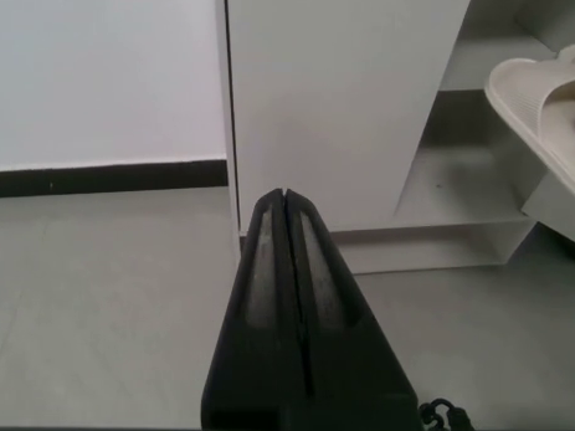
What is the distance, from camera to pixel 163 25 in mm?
544

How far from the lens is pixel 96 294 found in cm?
59.6

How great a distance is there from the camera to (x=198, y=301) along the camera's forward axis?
60.5cm

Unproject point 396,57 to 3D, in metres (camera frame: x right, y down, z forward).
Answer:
(0.099, -0.146, 0.387)

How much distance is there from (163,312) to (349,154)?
355 mm

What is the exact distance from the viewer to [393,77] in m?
0.401

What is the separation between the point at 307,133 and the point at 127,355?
389mm

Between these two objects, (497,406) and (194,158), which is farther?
(194,158)

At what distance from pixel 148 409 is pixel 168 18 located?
520 millimetres

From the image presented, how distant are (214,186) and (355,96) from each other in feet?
1.294

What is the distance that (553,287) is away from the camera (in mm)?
686

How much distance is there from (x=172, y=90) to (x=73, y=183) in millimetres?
256

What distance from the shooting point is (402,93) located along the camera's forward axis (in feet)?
1.367

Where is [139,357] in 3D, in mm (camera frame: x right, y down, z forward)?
(-207, 197, 544)

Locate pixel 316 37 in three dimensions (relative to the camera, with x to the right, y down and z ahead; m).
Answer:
(0.024, -0.156, 0.361)

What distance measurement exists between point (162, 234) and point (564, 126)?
55.5 cm

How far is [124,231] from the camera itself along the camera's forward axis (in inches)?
26.32

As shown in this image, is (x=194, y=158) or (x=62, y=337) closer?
(x=62, y=337)

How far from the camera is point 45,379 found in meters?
0.512

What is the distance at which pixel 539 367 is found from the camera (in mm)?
602

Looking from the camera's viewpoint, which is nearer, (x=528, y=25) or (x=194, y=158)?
(x=528, y=25)
